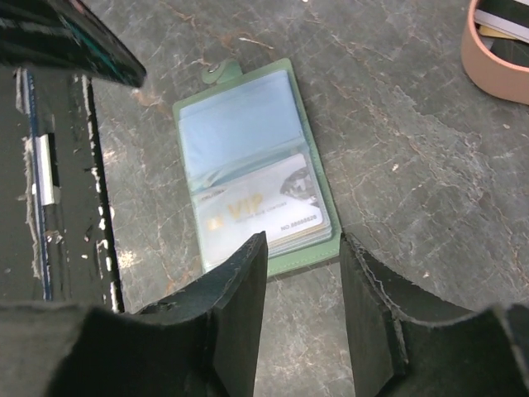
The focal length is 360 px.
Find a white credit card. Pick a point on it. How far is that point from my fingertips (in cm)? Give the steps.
Where the fingertips would meet: pixel (302, 240), depth: about 15.0 cm
White credit card: pixel (268, 202), depth: about 24.6 cm
Ahead = object depth - fingertip depth = 24.6 - 15.0 = 9.6 cm
Right of the fingertips: about -2.5 cm
Down from the fingertips: about -1.5 cm
Distance = sqrt(ahead^2 + right^2 + down^2) = sqrt(9.6^2 + (-2.5)^2 + (-1.5)^2) = 10.0 cm
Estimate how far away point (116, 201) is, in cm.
29.3
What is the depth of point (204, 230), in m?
0.253
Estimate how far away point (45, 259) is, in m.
0.295
